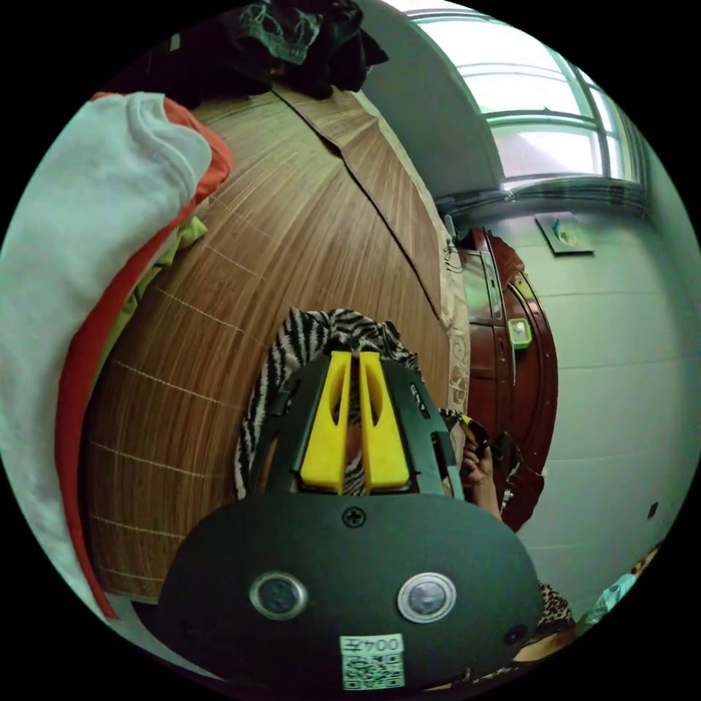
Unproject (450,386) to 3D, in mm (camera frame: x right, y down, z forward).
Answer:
(548, 162, 1080)

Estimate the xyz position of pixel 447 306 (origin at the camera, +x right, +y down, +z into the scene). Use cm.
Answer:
(55.6, -30.2, 111.9)

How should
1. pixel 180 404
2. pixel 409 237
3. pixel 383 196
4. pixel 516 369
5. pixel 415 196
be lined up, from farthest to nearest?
1. pixel 516 369
2. pixel 415 196
3. pixel 409 237
4. pixel 383 196
5. pixel 180 404

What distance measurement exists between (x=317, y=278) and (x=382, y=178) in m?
0.559

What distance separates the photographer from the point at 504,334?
123.8cm

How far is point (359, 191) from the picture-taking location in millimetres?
420

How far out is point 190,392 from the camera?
0.158 m

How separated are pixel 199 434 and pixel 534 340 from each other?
1837 millimetres

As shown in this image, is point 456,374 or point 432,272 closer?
point 432,272

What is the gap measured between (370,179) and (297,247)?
42.5 centimetres

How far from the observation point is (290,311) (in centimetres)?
25.1

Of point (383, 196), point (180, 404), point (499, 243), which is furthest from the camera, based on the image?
point (499, 243)

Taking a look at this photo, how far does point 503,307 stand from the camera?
1.304 meters

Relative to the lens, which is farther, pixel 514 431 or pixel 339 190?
pixel 514 431

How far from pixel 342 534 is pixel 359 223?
0.510 m

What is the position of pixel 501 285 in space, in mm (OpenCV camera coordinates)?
(1226, -597, 1380)

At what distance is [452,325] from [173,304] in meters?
1.306

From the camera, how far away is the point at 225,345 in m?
0.191

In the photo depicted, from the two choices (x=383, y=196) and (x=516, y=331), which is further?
(x=516, y=331)

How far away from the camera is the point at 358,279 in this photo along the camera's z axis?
15.65 inches

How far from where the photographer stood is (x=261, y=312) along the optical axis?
0.226 meters

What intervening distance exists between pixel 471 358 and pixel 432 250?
0.734m

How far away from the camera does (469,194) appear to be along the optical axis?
1635mm
